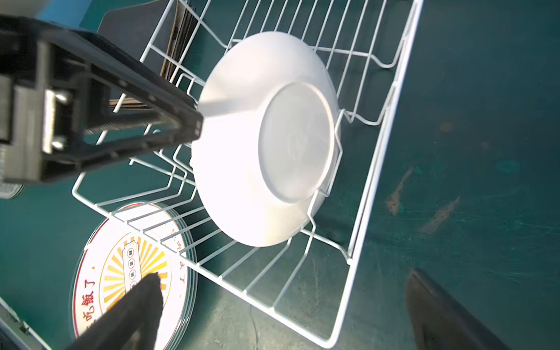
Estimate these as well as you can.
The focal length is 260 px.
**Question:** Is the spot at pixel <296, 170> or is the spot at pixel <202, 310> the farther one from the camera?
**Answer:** The spot at pixel <202, 310>

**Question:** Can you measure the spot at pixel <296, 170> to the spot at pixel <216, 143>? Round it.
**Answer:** About 8 centimeters

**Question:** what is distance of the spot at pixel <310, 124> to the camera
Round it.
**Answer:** About 24 centimeters

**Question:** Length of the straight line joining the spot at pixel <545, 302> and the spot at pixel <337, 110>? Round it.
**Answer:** About 25 centimeters

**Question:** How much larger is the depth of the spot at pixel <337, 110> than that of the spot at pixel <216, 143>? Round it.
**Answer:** About 8 centimeters

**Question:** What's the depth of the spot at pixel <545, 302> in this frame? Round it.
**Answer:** About 25 centimeters

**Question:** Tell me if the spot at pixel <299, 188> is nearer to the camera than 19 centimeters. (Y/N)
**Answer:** N

